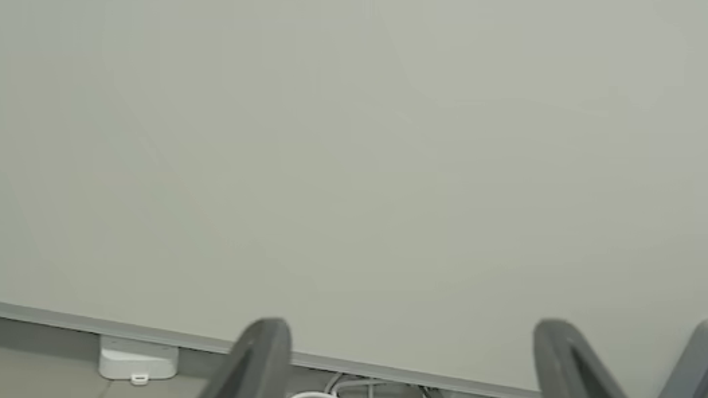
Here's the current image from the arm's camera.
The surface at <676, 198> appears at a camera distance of 0.745 m.
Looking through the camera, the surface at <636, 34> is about 0.677 m away.
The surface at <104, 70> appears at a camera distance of 0.710 m.
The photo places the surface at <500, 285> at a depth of 0.795 m.
